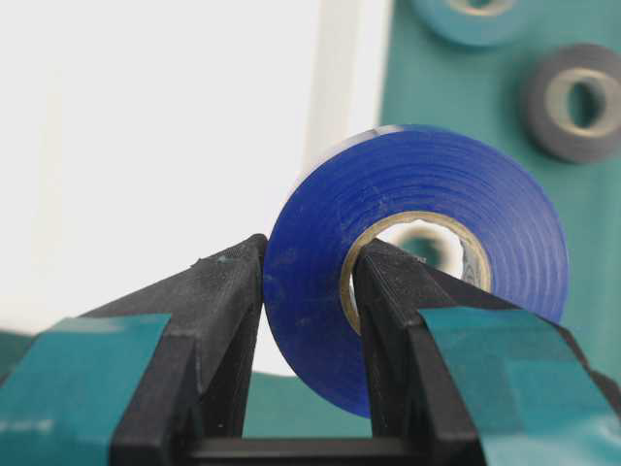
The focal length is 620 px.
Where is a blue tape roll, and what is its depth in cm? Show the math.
Position in the image: (462, 23)
Opposite edges: (427, 23), (525, 23)
Apparent size = 525 - 427 = 98 px
Actual size ≈ 5.5 cm
Depth = focal length × actual size / apparent size = 620 × 5.5 / 98 = 34.8 cm
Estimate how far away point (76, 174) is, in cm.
37.5
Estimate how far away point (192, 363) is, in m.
0.092
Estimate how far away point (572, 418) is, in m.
0.071
